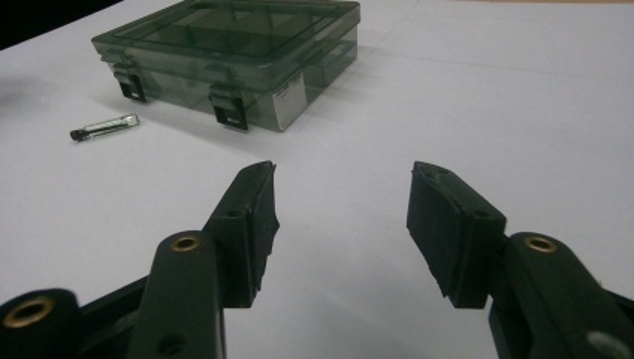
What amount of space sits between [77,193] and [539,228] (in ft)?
0.885

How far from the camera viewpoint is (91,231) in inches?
7.30

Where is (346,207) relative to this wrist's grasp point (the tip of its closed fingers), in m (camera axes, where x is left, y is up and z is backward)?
(-0.007, -0.009, -0.064)

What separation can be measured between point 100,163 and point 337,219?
178mm

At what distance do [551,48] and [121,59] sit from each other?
361 millimetres

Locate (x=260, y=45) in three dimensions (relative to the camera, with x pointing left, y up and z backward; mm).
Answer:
(42, 102, -248)

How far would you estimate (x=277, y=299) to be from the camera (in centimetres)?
14.3

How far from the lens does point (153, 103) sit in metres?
0.286

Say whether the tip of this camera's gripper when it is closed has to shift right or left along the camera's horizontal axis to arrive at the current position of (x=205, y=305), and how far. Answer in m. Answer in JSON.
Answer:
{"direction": "left", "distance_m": 0.027}

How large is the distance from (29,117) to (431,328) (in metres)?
0.369

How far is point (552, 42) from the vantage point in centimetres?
28.2

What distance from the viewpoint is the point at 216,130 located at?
24.4cm

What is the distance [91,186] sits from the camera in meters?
0.214

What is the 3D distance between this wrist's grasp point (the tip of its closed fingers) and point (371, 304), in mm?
55

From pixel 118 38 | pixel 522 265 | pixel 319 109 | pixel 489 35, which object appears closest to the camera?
pixel 522 265

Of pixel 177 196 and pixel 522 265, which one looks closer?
pixel 522 265

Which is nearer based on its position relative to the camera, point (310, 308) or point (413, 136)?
point (310, 308)

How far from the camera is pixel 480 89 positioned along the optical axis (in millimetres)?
243

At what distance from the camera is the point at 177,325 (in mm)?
49

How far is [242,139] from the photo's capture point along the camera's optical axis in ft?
0.759

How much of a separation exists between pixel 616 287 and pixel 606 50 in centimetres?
23.0

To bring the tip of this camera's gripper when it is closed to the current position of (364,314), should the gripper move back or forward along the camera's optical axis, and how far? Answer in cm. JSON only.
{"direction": "forward", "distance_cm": 2.2}

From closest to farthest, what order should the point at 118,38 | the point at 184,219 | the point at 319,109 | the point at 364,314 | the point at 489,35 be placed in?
1. the point at 364,314
2. the point at 184,219
3. the point at 319,109
4. the point at 118,38
5. the point at 489,35

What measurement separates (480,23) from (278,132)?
0.812 feet

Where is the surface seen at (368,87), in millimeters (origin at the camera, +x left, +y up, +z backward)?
(-42, 74, -262)

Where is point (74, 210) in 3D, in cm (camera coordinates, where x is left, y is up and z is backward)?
(15.0, -1.9, -20.0)

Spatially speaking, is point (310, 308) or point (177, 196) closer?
point (310, 308)
